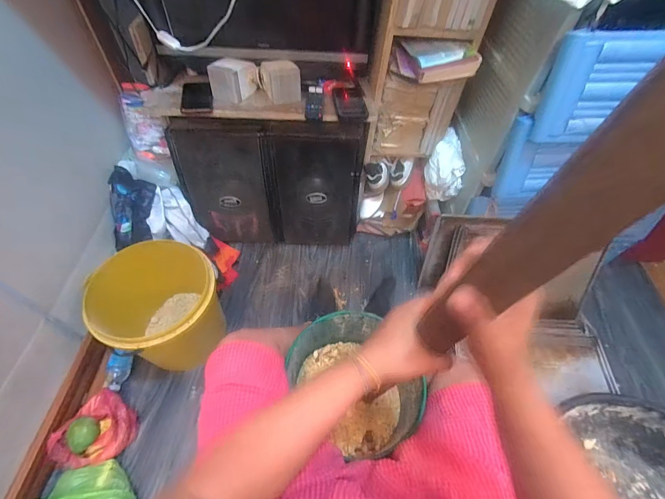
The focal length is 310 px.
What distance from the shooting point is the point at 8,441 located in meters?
0.67

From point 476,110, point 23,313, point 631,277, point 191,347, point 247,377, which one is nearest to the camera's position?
point 247,377

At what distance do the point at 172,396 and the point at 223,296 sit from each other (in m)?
0.32

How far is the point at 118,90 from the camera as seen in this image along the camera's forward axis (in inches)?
35.70

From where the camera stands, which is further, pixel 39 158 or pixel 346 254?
pixel 346 254

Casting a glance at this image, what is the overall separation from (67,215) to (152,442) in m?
0.64

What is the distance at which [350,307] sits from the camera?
3.494 ft

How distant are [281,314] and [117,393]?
496 millimetres

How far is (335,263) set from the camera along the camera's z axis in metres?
1.16

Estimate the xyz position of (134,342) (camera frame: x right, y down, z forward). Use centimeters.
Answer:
(-43.1, 20.2, 66.7)

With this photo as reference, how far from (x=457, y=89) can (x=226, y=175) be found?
71.3cm

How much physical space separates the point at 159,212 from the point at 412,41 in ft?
2.88

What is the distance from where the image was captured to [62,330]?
0.78 meters

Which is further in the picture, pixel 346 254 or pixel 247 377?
pixel 346 254

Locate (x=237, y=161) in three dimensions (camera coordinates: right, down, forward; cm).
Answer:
(-28.9, -26.8, 92.9)

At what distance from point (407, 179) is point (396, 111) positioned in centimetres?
23.1

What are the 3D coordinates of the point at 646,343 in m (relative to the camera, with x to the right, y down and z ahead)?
(1.018, 0.304, 0.995)

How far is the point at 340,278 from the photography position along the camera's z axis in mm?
1135

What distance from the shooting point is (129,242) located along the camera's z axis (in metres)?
0.92

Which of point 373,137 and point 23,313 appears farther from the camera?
point 373,137

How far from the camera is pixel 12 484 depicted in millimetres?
668

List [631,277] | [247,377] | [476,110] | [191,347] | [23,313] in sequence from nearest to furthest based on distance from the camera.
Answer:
[247,377], [23,313], [476,110], [191,347], [631,277]

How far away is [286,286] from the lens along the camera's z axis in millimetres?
1113
